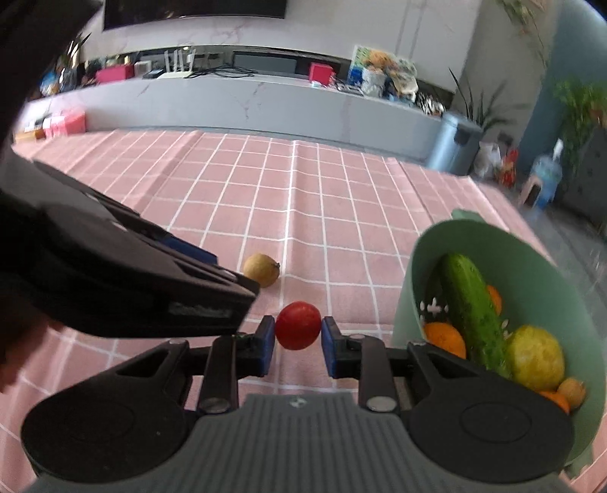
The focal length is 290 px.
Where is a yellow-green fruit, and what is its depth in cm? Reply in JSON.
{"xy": [534, 353], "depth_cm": 14.0}
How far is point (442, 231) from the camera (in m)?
0.18
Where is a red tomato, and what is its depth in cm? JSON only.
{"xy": [298, 322], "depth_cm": 12.7}
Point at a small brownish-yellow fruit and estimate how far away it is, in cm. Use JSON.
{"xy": [260, 267], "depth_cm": 20.7}
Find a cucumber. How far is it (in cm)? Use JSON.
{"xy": [473, 315], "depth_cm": 16.2}
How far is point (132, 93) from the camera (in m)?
1.25
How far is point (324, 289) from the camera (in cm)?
22.8
